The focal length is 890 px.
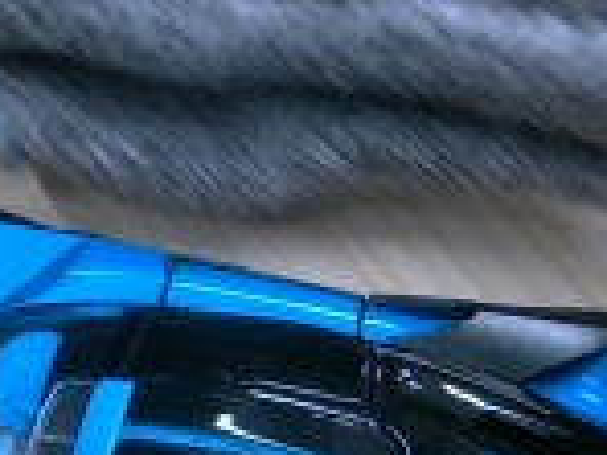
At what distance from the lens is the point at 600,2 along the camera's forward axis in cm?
12.4

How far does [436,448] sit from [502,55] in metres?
0.054

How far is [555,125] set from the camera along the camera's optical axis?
4.98 inches

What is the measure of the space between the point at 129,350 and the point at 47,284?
0.65 inches

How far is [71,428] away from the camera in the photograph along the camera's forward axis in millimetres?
88

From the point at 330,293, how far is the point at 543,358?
0.026 meters

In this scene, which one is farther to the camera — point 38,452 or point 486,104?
point 486,104

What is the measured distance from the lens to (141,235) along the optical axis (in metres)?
0.145

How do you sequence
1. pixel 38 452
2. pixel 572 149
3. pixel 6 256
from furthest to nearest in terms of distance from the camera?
pixel 572 149, pixel 6 256, pixel 38 452

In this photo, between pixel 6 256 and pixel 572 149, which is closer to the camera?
pixel 6 256

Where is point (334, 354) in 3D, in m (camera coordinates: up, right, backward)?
(-0.014, 0.003, -0.103)

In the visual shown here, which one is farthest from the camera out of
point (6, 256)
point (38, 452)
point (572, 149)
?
point (572, 149)

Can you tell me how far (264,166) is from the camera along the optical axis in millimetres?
133

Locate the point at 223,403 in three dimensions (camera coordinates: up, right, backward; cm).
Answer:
(-1.8, -0.8, -9.2)

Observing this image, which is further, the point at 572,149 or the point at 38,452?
the point at 572,149

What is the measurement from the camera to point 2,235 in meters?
0.111

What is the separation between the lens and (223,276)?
11.4 cm

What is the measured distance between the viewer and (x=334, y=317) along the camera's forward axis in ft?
0.359

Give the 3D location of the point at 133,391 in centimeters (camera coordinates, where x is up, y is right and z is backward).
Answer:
(-1.7, -1.8, -9.1)

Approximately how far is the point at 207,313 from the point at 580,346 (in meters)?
0.043

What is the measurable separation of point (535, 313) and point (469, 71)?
0.033 meters

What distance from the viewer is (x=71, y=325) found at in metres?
0.105
